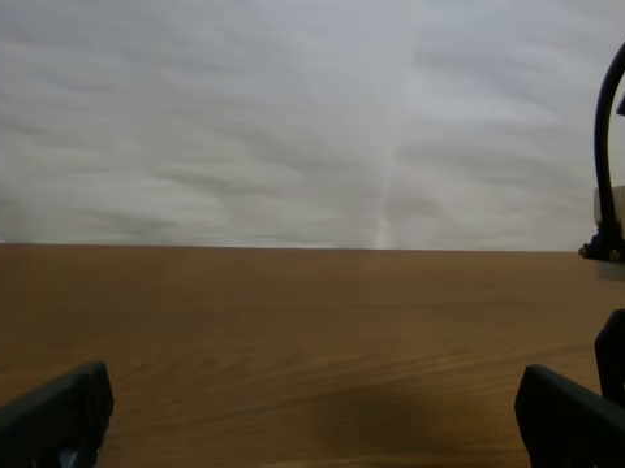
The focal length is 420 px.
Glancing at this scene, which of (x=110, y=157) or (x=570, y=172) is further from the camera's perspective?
(x=570, y=172)

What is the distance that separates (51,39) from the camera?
0.511m

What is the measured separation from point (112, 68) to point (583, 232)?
83.2 cm

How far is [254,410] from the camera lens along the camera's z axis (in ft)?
1.193

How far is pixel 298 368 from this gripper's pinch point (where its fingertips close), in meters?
0.337

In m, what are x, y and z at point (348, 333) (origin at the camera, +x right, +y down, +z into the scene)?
(0.041, 0.114, 0.483)

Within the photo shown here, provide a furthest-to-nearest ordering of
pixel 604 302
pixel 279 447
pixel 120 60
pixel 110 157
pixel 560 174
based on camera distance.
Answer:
1. pixel 560 174
2. pixel 604 302
3. pixel 110 157
4. pixel 120 60
5. pixel 279 447

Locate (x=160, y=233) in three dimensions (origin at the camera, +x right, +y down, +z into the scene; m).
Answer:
(-0.231, -0.001, 0.639)

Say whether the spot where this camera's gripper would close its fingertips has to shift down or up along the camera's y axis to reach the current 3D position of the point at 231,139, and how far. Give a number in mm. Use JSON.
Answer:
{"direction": "up", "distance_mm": 170}

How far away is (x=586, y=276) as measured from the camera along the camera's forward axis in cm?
70.2

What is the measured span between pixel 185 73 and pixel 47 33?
0.545 ft

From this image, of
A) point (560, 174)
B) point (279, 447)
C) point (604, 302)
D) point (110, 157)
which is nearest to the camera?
point (279, 447)

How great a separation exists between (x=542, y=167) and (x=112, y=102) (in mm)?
674

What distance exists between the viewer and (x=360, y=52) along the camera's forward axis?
58.4 cm

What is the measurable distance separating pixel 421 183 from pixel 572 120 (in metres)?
0.268

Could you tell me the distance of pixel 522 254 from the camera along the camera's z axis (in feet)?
2.514

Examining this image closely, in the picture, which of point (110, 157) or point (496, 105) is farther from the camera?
point (496, 105)

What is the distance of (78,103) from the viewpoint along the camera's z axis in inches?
21.51

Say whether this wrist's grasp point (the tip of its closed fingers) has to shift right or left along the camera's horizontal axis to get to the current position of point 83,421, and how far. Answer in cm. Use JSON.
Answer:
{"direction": "left", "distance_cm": 4.9}

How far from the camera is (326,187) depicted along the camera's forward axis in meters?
0.657

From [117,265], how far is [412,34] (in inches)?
20.36

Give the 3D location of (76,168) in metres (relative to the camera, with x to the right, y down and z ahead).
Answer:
(-0.328, -0.091, 0.579)

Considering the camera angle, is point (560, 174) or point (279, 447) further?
point (560, 174)

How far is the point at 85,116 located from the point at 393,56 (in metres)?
0.428

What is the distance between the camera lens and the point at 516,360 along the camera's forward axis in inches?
18.44

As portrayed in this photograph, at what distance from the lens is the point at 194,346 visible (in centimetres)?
43.3

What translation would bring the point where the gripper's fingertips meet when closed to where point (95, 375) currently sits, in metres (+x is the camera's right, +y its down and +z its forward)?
(-0.049, -0.004, -0.002)
